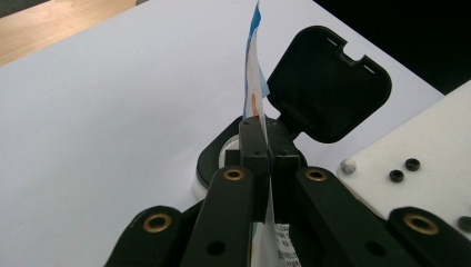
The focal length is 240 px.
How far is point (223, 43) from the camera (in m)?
0.346
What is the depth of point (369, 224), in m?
0.056
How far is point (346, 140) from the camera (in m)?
0.314
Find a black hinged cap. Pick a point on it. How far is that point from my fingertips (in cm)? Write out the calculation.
Where the fingertips would meet: pixel (257, 137), depth ≈ 11.2 cm
Black hinged cap: pixel (329, 89), depth ≈ 16.9 cm
Ahead = object depth − fingertip depth = 16.9 − 11.2 = 5.7 cm
Right of the fingertips ≈ 5.6 cm
Down from the fingertips ≈ -3.3 cm
Straight-line distance = √(ahead² + right² + down²) = √(5.7² + 5.6² + (-3.3)²) = 8.6 cm
